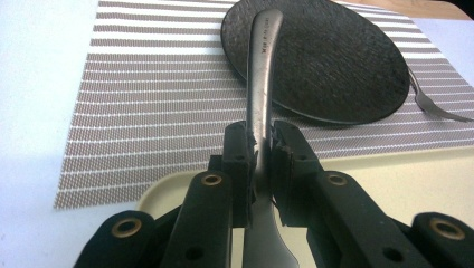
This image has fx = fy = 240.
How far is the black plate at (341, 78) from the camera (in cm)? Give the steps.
Real size ≈ 20.2 cm
Opposite edges: (225, 19), (406, 96)
Size in the image = sqrt((406 - 225)^2 + (96 - 19)^2) = 197 px
Depth = focal length * real size / size in the image = 240 * 20.2 / 197 = 24.6 cm
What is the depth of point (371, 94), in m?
0.246
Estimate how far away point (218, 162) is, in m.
0.089
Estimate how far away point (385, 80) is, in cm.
25.8
